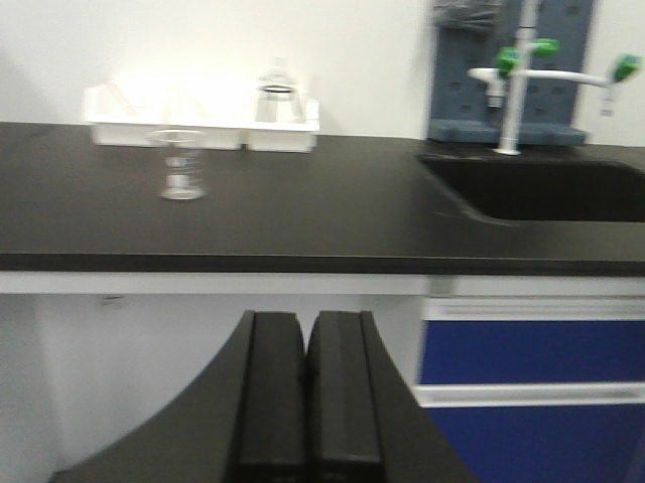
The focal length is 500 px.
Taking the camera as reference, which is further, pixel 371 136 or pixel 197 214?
pixel 371 136

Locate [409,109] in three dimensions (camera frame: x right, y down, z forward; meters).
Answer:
(0.259, -0.289, 1.325)

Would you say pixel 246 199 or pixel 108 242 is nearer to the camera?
pixel 108 242

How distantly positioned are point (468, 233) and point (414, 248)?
106 millimetres

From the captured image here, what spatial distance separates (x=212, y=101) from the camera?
1254mm

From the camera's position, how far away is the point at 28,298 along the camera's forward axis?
3.124 ft

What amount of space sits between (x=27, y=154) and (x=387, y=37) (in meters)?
0.86

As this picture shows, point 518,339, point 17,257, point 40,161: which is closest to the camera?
point 17,257

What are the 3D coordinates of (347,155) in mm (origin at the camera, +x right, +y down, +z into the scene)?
(79, -140, 1116)

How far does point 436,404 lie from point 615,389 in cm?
26.7

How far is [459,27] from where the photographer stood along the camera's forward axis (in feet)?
3.90

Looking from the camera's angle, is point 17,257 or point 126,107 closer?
point 17,257

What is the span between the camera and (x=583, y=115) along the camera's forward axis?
1354 mm

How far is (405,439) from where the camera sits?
0.08 metres

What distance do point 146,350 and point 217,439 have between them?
1029mm

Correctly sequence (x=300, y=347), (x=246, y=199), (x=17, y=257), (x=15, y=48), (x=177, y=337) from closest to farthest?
(x=300, y=347)
(x=17, y=257)
(x=246, y=199)
(x=177, y=337)
(x=15, y=48)

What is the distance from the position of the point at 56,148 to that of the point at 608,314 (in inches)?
39.90

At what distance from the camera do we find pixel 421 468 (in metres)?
0.07

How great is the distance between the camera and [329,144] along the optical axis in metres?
1.22

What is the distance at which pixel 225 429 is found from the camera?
0.08 metres

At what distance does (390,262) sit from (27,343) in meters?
0.74

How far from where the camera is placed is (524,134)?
1.26m

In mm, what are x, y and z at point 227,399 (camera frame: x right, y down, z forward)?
(-14, 31, 85)
